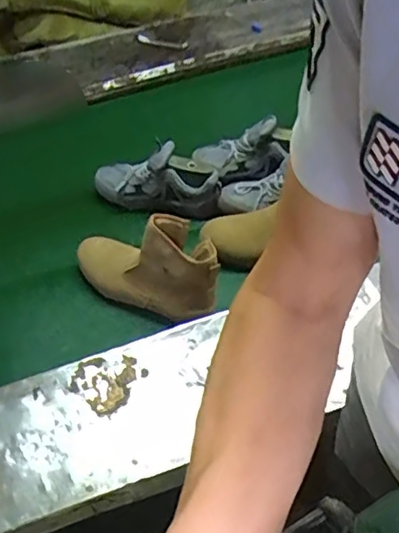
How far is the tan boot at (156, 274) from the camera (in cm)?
100.9
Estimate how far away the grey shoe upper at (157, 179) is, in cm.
114.6
